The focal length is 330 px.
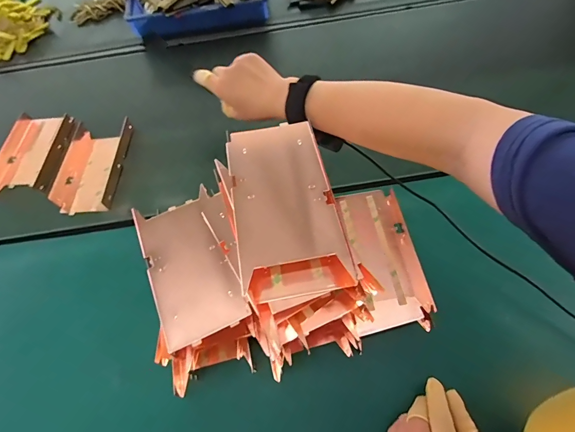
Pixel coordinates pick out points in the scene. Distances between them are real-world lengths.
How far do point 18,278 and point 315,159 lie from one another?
1.419 feet

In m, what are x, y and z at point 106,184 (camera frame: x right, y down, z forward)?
(-0.274, -0.047, 0.502)

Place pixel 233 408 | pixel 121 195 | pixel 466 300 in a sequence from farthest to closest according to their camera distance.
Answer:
pixel 121 195 → pixel 466 300 → pixel 233 408

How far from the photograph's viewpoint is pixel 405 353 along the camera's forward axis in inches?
16.36

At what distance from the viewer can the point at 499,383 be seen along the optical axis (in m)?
0.376

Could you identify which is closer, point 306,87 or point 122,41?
point 306,87

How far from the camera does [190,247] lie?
0.340 meters

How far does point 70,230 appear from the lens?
0.472m

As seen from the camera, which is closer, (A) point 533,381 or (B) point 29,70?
(A) point 533,381

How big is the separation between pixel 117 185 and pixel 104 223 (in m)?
0.065

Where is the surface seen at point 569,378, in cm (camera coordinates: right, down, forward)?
(29.4, 16.9, 34.5)

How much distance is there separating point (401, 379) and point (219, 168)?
33.2cm

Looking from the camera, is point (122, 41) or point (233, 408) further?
point (122, 41)

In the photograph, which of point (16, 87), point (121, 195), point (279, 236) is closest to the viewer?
point (279, 236)

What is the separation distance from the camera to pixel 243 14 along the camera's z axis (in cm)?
65.0

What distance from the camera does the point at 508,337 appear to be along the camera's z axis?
0.375 metres

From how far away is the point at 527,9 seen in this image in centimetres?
66.4

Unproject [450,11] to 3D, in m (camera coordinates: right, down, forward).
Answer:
(0.324, -0.407, 0.659)

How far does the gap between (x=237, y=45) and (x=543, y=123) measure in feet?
1.966

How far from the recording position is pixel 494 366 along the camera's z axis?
380mm

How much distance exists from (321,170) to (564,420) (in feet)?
0.829

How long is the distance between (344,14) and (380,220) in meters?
0.486

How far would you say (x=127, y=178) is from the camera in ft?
1.691
